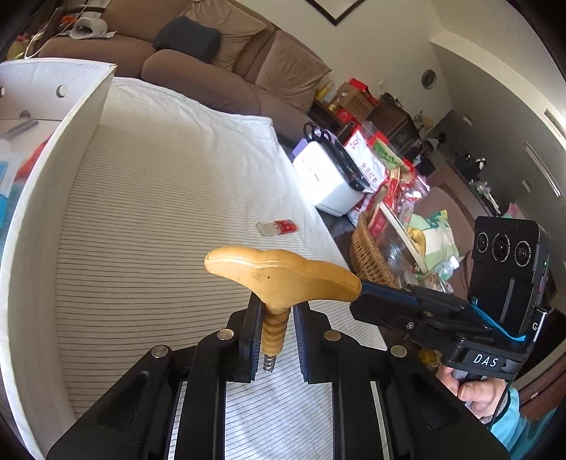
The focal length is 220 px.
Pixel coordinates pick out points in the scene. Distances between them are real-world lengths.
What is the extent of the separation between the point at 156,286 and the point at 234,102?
0.981 meters

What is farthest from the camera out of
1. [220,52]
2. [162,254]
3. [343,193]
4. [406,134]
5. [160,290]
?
[406,134]

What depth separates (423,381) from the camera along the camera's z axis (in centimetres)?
4.9

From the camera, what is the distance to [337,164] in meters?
0.454

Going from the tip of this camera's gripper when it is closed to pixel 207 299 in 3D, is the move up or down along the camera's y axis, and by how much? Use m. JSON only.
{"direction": "down", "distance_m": 0.028}

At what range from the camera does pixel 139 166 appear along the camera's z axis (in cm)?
23.8

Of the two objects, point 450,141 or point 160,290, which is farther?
point 450,141

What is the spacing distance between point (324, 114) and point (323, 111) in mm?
30

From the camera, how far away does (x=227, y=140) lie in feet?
1.432

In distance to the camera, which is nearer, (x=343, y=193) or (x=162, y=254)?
(x=162, y=254)

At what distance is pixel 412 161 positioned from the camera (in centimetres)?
255.8

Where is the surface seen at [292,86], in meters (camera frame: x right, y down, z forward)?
(0.105, -1.085, 1.323)

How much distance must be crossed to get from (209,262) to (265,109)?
1.140 metres

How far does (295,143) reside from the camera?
4.002 feet

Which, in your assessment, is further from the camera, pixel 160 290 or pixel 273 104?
pixel 273 104

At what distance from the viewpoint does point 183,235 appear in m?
0.226

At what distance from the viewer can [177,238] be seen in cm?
21.9

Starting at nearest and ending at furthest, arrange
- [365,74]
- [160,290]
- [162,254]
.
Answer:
[160,290] → [162,254] → [365,74]

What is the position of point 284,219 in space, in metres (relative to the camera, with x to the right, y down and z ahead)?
(0.011, -0.025, 0.362)

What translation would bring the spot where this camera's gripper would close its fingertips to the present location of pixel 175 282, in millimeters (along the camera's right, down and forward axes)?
(-97, 10, 57)

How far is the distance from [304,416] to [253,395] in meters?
0.065

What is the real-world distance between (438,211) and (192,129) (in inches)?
67.44

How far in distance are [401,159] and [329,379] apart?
65.7 cm

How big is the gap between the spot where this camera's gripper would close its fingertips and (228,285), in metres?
0.110

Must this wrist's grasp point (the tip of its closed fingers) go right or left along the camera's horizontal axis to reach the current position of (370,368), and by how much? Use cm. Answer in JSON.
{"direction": "right", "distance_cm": 3.4}

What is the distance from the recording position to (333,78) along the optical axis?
5.471ft

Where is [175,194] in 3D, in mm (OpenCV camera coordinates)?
(-132, -52, 254)
